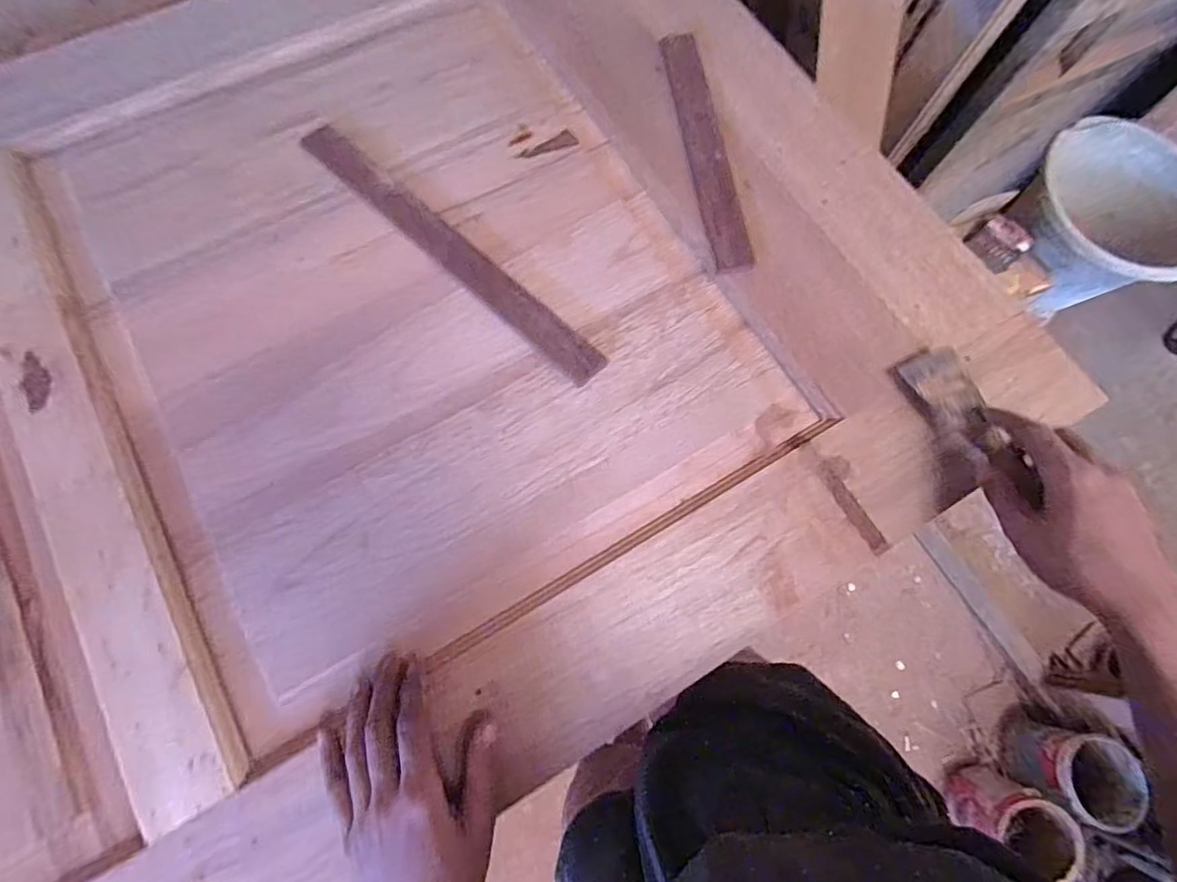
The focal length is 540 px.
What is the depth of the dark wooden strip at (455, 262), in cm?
48.4
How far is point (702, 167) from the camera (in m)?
0.520
